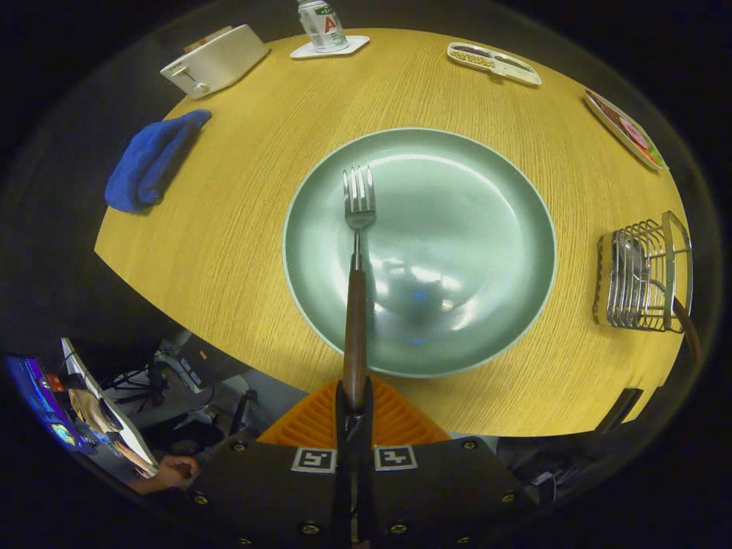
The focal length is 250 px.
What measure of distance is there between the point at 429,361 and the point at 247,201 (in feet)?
0.778

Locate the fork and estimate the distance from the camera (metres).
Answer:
(355, 305), 0.152 metres

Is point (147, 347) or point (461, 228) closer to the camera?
point (461, 228)

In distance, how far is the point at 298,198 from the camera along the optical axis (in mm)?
180

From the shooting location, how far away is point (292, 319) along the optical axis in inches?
7.73

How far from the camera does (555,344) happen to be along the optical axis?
15.9 cm

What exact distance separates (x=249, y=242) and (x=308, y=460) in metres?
0.212

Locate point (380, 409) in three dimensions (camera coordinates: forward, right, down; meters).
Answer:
(0.102, 0.008, 0.073)

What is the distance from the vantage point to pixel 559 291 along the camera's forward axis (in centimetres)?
16.6

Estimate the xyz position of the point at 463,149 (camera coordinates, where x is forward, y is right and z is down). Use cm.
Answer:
(17.7, 8.5, -12.3)

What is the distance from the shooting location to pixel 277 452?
0.060 m

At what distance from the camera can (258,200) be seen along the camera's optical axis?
0.731 feet

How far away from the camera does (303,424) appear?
86 millimetres

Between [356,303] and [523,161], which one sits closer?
[356,303]

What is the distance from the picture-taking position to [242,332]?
0.204 m

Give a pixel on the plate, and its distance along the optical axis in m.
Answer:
(503, 199), 0.177 m

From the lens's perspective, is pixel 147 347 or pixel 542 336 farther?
pixel 147 347

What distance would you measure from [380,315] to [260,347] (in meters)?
0.113

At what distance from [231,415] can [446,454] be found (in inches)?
55.32
